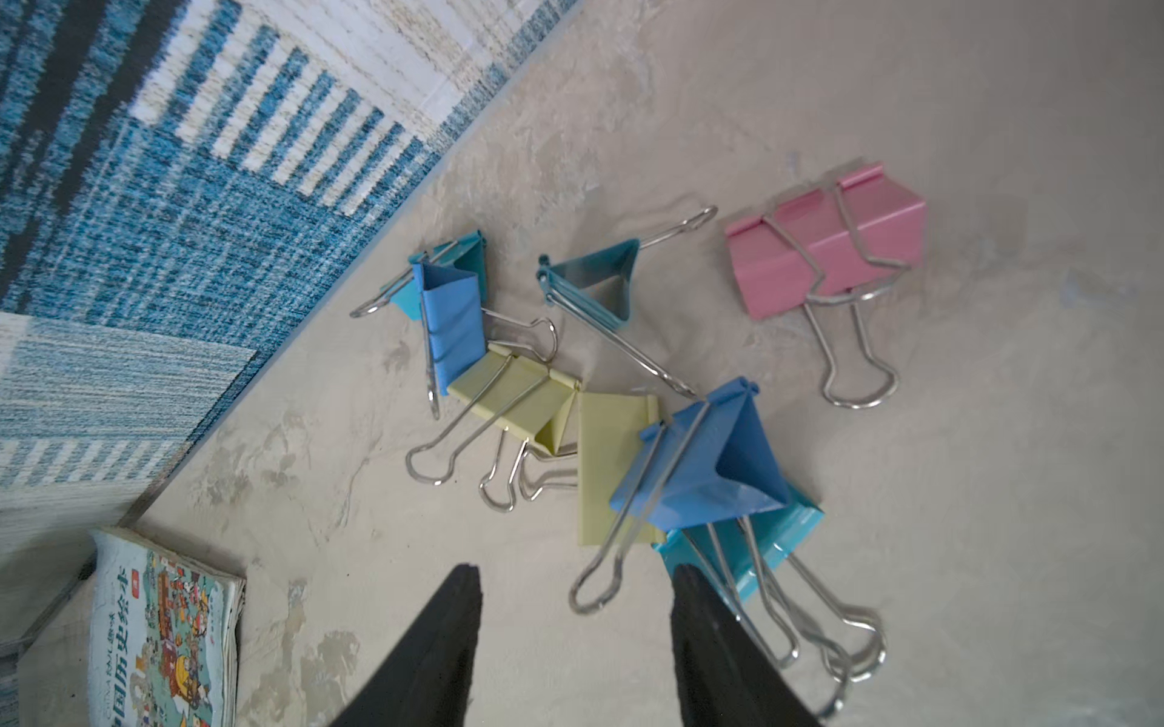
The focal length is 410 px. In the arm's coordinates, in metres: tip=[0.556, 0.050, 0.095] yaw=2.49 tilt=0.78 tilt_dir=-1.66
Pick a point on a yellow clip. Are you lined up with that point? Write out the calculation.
Yellow clip: pixel (612, 415)
Going straight down, the gripper lands at: (668, 528)
Gap right in the image: about -0.014 m
Gap up in the image: about 0.041 m
Image right, in the arm's axes = (cos(yaw), sin(yaw)) = (cos(2.49), sin(2.49)) = (-0.795, 0.606)
Image up, in the arm's axes = (-sin(yaw), cos(yaw)) = (-0.606, -0.795)
Move = gap right * image right + gap up * image up = -0.014 * (-0.795, 0.606) + 0.041 * (-0.606, -0.795) = (-0.014, -0.041) m
New position = tip + move = (0.556, 0.050) + (-0.014, -0.041) = (0.542, 0.009) m
Length of the move = sqrt((-0.014)^2 + (-0.041)^2) = 0.043 m
Lined up (within 0.02 m)? 0.043 >= 0.02, so no
